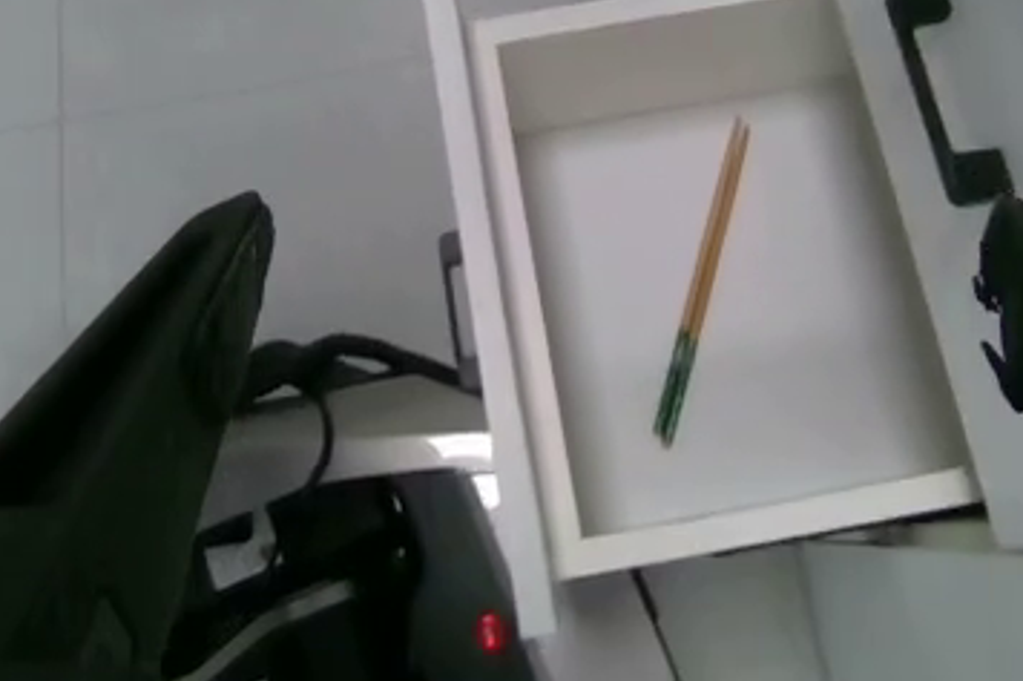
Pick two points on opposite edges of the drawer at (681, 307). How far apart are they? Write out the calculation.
Real span ≈ 32.5 cm
Edge pixels: (597, 1), (746, 544)
Span in the image = √((746 - 597)² + (544 - 1)²) = 563 px
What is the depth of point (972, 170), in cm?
37.1
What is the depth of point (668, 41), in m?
0.601
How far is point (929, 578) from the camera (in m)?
0.524
